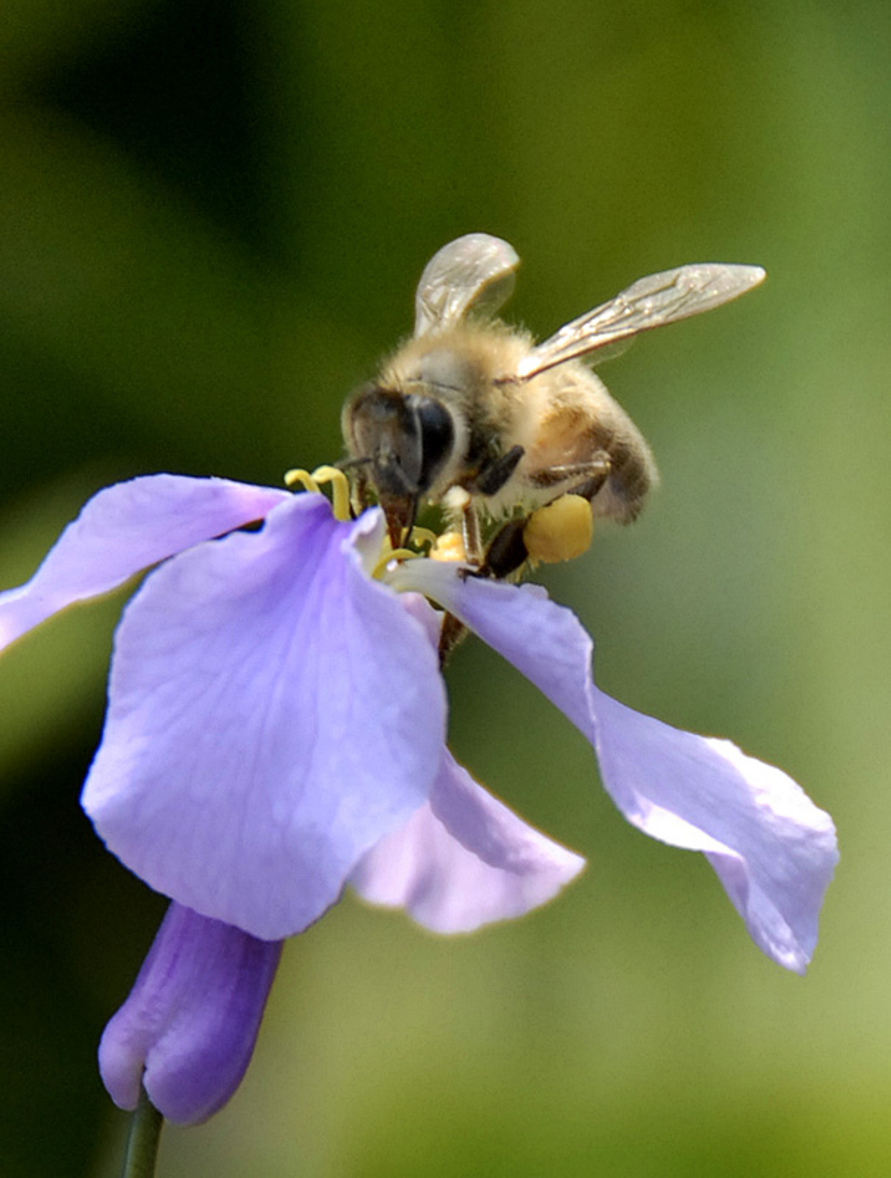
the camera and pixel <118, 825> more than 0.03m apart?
Yes
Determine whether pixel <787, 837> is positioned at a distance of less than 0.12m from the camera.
Yes
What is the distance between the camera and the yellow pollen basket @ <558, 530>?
About 0.069m
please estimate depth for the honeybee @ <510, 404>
About 0.073m
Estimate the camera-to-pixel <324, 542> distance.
About 0.059m
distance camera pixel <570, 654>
About 0.056m
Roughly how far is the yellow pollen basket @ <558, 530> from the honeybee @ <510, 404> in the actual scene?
About 0.006m
